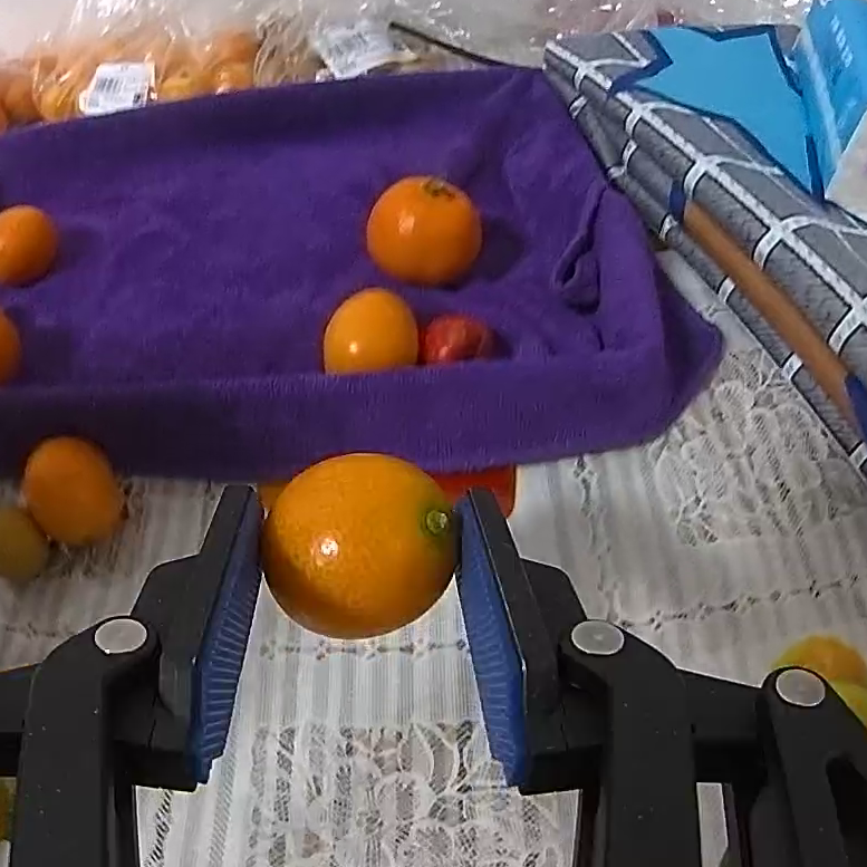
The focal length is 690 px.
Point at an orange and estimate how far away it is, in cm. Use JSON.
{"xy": [360, 537], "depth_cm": 10.4}
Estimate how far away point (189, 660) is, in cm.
7.1
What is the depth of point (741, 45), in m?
0.319
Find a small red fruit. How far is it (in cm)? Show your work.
Position in the image: (454, 335)
Opposite edges: (421, 341), (493, 334)
Apparent size = √((493 − 421)² + (341 − 334)²) = 72 px
Physical size ≈ 2.4 cm
Distance from the camera = focal length × physical size / apparent size = 690 × 2.4 / 72 = 23.0 cm
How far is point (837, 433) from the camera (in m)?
0.191
